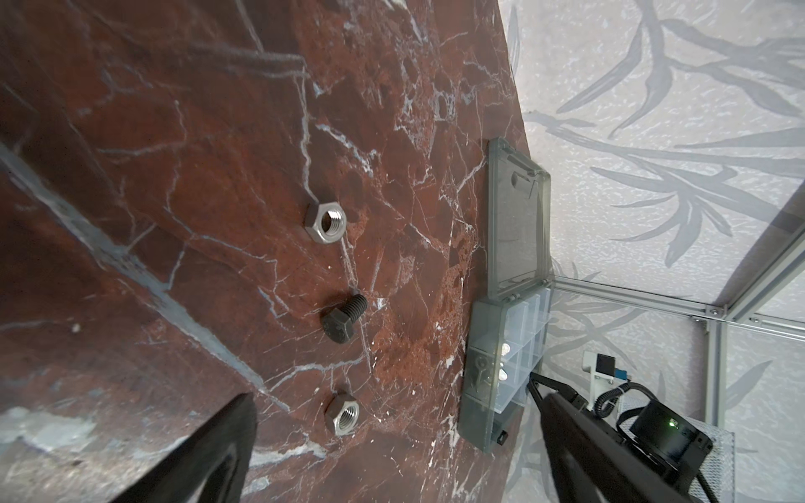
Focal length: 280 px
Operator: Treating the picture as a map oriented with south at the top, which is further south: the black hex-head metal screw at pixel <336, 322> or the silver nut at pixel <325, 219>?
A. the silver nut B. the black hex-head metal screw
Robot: A.
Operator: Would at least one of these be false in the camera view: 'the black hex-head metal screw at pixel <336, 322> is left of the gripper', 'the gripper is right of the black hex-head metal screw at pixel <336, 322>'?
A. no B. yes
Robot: A.
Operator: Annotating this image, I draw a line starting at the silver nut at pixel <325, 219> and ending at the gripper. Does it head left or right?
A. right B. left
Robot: A.
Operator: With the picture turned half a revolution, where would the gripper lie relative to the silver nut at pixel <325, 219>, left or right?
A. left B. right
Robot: A.
